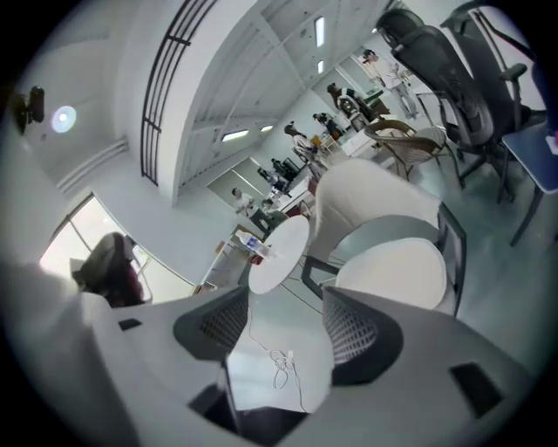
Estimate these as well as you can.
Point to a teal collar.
not visible
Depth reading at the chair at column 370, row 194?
about 0.42 metres
